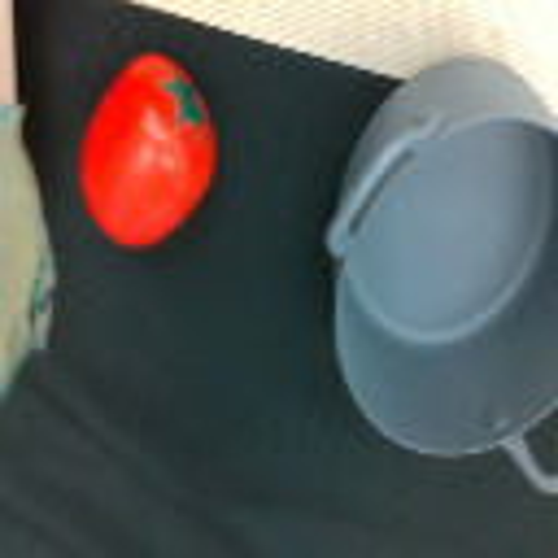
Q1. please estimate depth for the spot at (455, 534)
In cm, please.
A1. Somewhere near 35cm.

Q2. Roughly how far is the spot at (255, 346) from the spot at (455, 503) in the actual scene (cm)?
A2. Around 16cm, point to point.

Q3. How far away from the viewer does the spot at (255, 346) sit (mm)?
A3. Around 297mm.

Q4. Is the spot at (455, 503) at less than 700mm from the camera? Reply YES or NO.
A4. YES

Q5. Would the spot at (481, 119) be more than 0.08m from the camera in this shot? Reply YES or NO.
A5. YES

